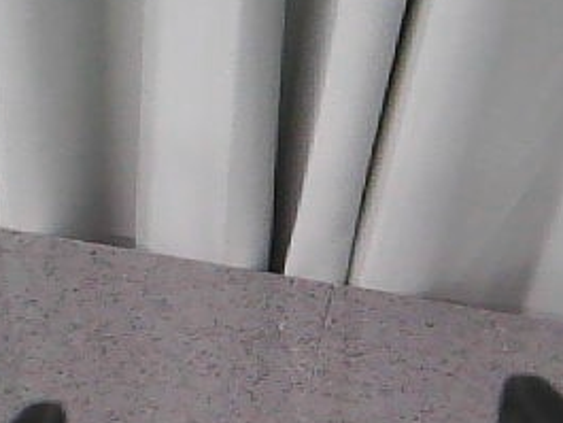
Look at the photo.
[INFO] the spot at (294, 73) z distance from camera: 62.1 cm
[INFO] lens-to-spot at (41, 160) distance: 67.0 cm
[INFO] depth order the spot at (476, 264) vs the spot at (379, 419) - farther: the spot at (476, 264)
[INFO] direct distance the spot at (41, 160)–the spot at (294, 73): 17.6 cm
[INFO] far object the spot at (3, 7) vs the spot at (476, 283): the spot at (476, 283)
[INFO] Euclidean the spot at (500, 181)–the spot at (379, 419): 16.7 cm
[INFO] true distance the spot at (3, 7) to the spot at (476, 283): 34.3 cm
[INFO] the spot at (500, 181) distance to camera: 64.1 cm
